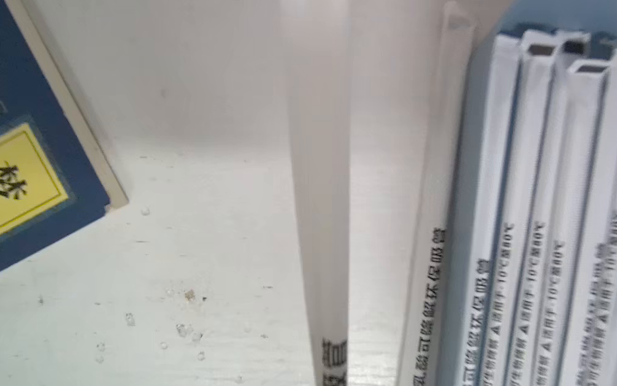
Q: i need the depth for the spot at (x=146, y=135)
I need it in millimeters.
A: Somewhere near 174 mm.
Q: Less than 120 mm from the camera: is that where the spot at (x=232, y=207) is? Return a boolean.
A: false
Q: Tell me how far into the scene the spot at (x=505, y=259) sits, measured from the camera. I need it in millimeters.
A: Somewhere near 173 mm.
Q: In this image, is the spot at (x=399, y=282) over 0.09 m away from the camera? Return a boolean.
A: true
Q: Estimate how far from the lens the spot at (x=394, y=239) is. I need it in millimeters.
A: 175 mm from the camera.
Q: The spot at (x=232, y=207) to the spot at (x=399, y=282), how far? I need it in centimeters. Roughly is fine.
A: roughly 8 cm
